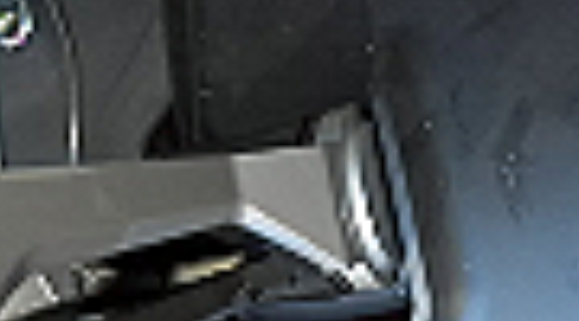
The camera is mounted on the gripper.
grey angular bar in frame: Yes.
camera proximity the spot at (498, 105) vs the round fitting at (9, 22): spot at (498, 105)
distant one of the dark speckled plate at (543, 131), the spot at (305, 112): spot at (305, 112)
